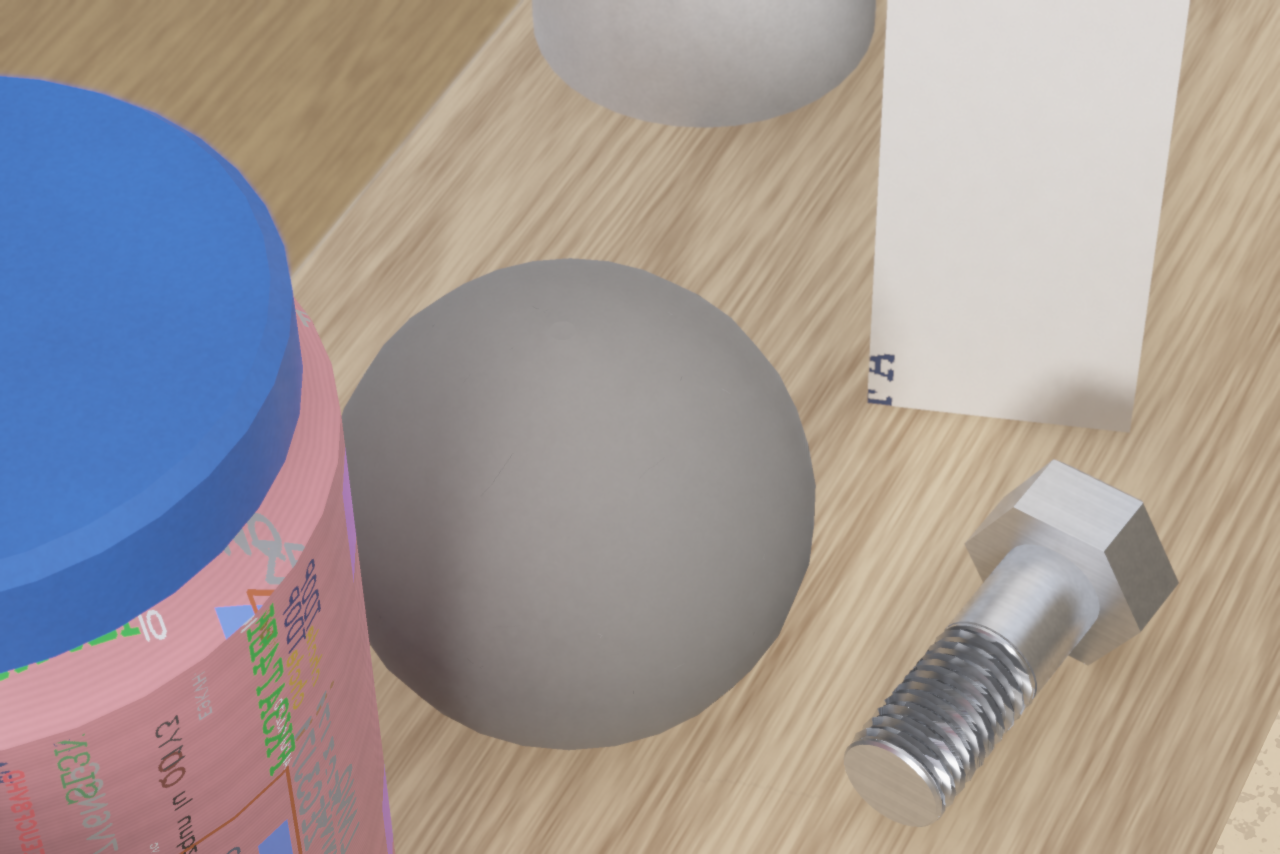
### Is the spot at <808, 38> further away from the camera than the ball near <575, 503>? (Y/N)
Y

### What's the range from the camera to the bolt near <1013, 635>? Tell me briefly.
The camera is 437 millimeters from the bolt near <1013, 635>.

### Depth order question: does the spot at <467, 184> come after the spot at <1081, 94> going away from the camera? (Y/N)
Y

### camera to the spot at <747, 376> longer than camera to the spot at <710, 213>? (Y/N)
N

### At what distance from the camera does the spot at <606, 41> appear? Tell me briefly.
The spot at <606, 41> sits about 532 millimeters away.

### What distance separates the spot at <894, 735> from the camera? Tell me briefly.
It's 426 millimeters away.

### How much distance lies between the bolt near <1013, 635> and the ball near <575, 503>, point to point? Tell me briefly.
Around 71 millimeters, point to point.

